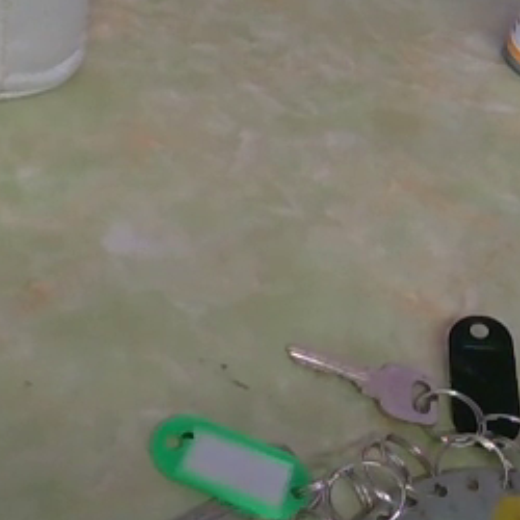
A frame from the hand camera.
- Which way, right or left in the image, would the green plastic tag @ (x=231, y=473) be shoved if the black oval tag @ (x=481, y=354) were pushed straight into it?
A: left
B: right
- A
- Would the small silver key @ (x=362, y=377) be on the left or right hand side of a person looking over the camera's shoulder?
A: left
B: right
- B
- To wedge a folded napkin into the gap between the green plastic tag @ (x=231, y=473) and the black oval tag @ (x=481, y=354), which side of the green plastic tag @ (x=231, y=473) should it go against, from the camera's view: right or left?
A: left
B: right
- B
